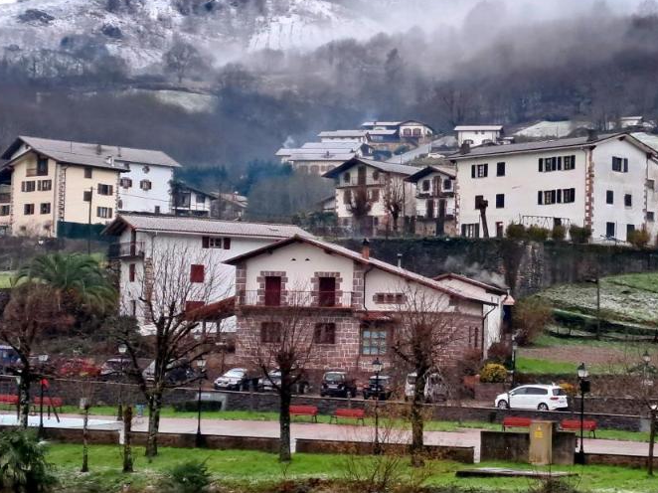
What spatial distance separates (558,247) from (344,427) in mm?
34049

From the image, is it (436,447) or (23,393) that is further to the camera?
(23,393)

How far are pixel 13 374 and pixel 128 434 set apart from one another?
9756mm

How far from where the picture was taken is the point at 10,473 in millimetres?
32932

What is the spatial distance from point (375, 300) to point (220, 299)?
325 inches

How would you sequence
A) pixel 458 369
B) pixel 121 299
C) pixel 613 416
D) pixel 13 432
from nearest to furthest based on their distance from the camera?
1. pixel 13 432
2. pixel 613 416
3. pixel 458 369
4. pixel 121 299

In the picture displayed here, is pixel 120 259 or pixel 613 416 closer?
pixel 613 416

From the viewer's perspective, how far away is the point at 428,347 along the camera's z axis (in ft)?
133

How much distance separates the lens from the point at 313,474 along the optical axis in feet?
107

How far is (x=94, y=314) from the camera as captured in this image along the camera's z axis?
60.4 meters

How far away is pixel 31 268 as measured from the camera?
62.3m

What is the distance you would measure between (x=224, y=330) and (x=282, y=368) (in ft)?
72.1

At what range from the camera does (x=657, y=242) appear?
7681cm

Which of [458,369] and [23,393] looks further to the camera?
[458,369]

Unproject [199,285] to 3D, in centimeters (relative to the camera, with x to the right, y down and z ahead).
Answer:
(-574, 174, 6440)

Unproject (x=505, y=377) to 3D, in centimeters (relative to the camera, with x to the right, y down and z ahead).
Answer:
(606, 450, 4924)

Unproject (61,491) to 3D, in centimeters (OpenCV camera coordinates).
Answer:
(-606, 556, 3318)

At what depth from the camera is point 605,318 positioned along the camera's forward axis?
65.8 m

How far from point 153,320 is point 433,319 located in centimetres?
1018

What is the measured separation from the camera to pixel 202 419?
4304cm

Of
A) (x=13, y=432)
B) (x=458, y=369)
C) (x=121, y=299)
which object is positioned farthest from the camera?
(x=121, y=299)

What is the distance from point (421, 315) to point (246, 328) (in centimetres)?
954

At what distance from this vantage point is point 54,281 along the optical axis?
6086 centimetres
